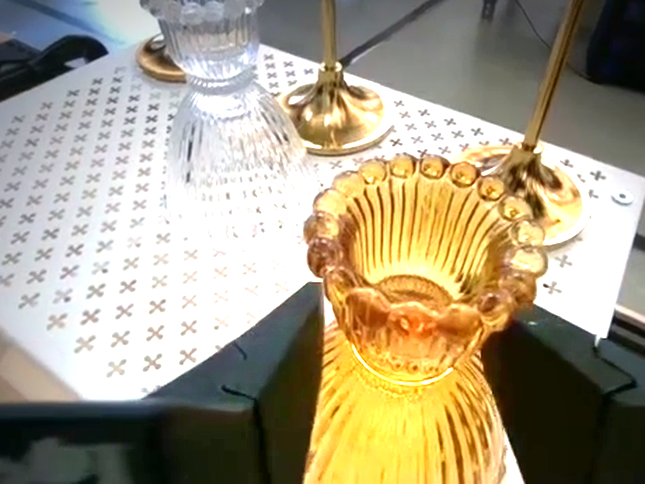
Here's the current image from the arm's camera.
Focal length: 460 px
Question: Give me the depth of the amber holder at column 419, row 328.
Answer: 70mm

